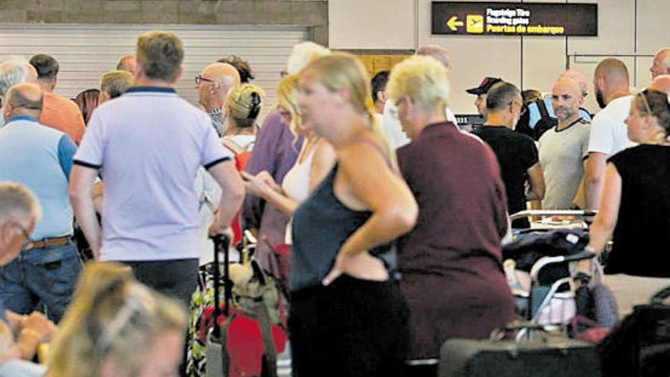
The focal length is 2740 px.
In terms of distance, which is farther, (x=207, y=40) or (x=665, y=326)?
(x=207, y=40)

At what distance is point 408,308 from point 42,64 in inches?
256

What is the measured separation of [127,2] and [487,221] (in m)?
17.4

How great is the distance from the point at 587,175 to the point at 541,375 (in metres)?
4.77

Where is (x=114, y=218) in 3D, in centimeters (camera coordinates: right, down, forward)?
(-84, 11, 1046)

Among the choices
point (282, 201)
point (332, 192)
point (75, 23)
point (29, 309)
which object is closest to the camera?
point (332, 192)

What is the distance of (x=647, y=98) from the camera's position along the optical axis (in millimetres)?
10995

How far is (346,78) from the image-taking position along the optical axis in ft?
27.1

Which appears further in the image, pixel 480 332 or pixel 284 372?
pixel 284 372

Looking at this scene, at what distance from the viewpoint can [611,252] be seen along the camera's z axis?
11093 mm

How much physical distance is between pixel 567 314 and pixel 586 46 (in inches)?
700

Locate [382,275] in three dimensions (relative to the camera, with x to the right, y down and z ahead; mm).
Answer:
(144, 263, 8236)

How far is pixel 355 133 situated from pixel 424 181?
115 cm

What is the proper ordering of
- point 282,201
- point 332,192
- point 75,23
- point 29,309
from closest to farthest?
1. point 332,192
2. point 282,201
3. point 29,309
4. point 75,23

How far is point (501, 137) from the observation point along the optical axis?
47.1 ft

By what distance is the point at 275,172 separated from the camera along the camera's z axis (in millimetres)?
11215

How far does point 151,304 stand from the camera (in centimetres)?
538

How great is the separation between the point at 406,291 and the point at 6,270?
3.13 m

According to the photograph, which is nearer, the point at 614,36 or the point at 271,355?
the point at 271,355

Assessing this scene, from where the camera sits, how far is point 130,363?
5255 millimetres

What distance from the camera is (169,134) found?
10.5m

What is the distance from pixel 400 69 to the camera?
9.38 m

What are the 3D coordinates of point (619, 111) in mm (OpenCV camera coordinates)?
(1433, -390, 13780)
